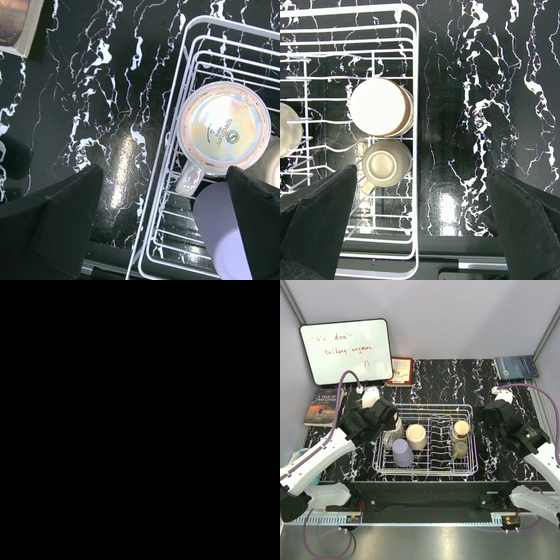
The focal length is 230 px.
- the lavender cup at (220, 234) offset left or right: 4.8 centimeters right.
